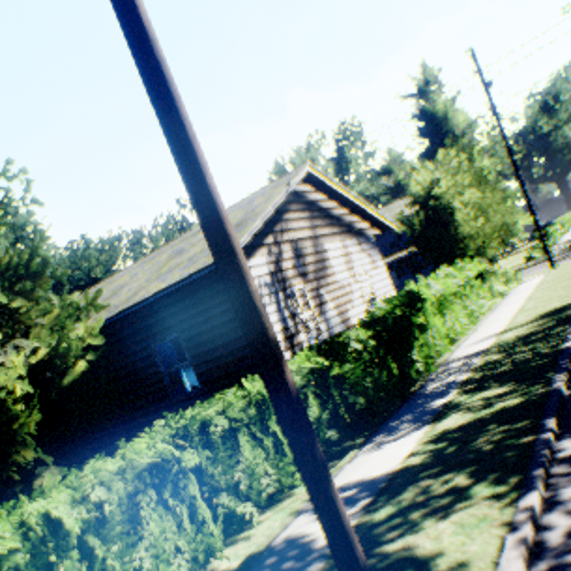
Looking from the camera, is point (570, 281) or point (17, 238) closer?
point (570, 281)

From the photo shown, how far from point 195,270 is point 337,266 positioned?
7241mm

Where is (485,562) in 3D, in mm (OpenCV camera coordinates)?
(1803, 2548, 5509)

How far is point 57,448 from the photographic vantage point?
48.4ft

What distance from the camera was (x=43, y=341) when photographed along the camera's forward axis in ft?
41.5

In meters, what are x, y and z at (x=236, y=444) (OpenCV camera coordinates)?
(-0.81, 2.63, 9.59)

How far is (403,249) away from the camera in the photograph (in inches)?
2494

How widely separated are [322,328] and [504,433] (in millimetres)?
7760

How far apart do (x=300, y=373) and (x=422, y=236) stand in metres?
16.3

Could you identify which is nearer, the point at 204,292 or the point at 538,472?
the point at 538,472

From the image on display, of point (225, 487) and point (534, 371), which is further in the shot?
point (534, 371)

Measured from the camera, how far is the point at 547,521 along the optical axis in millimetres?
6238

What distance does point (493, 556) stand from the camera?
5.57m

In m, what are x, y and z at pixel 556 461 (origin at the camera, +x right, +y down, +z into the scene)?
(3.26, 2.22, 7.79)

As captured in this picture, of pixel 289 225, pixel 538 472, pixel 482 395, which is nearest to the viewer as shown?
pixel 538 472

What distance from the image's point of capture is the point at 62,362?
12942 millimetres

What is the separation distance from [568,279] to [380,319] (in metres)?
14.4

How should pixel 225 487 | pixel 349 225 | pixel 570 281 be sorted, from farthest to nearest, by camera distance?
pixel 570 281 > pixel 349 225 > pixel 225 487

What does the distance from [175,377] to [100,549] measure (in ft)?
66.8

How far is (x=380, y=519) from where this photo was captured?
7.37 metres

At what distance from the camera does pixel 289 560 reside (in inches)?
275

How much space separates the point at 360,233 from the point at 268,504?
13408 millimetres

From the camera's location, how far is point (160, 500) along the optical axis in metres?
7.36
